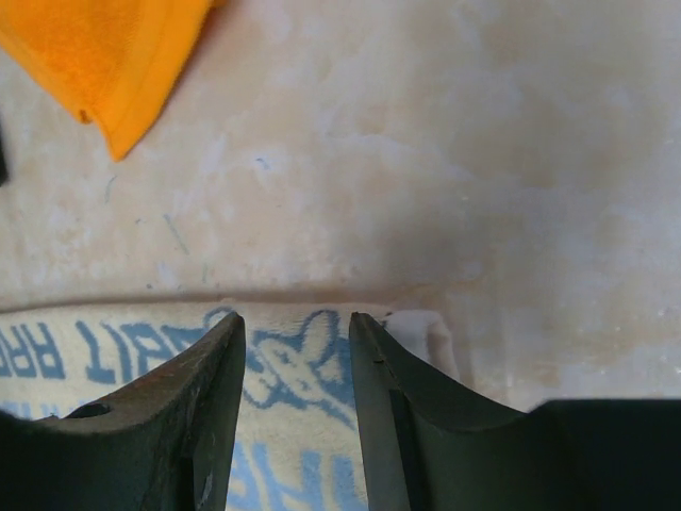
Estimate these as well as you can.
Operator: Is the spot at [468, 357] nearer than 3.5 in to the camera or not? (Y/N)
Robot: N.
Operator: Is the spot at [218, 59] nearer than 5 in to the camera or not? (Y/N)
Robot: N.
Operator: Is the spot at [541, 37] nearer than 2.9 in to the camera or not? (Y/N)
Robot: N.
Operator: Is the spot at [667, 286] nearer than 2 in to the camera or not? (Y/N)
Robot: N.
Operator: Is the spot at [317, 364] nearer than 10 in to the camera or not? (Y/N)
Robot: Y.
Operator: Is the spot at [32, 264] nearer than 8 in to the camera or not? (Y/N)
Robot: N.
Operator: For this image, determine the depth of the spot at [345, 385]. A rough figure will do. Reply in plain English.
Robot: Maybe 7 in.
